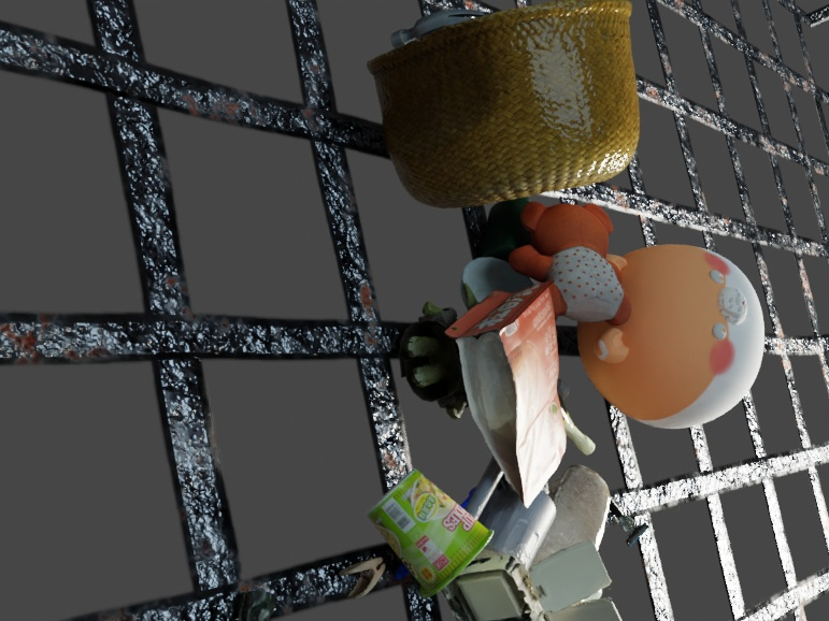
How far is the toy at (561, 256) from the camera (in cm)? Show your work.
Opposite edges: (578, 204), (579, 323)
Physical size ≈ 15.2 cm
Apparent size = √((579 - 578)² + (323 - 204)²) = 119 px
Focal length ≈ 990 px
Distance = focal length × physical size / apparent size = 990 × 15.2 / 119 = 126.5 cm
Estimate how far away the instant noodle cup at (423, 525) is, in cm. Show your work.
Opposite edges: (387, 493), (463, 570)
Physical size ≈ 11.3 cm
Apparent size = √((463 - 387)² + (570 - 493)²) = 108 px
Distance = focal length × physical size / apparent size = 990 × 11.3 / 108 = 103.6 cm
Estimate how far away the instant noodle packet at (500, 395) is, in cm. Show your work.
Opposite edges: (511, 293), (525, 506)
Physical size ≈ 24.6 cm
Apparent size = √((525 - 511)² + (506 - 293)²) = 213 px
Distance = focal length × physical size / apparent size = 990 × 24.6 / 213 = 114.3 cm
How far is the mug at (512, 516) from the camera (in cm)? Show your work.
Opposite edges: (546, 484), (513, 557)
Physical size ≈ 9.3 cm
Apparent size = √((546 - 513)² + (557 - 484)²) = 80 px
Distance = focal length × physical size / apparent size = 990 × 9.3 / 80 = 115.1 cm
